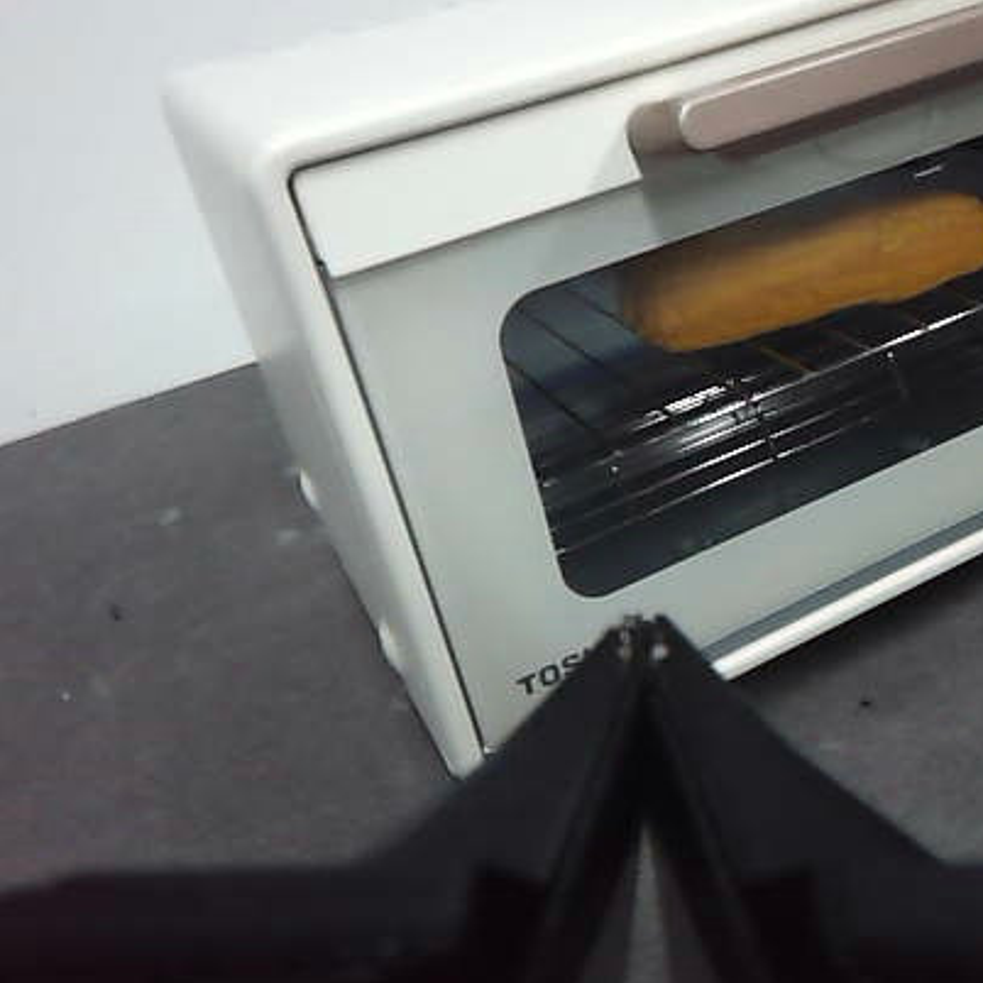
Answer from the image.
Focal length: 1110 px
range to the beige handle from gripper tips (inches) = 7
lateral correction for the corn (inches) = 2 right
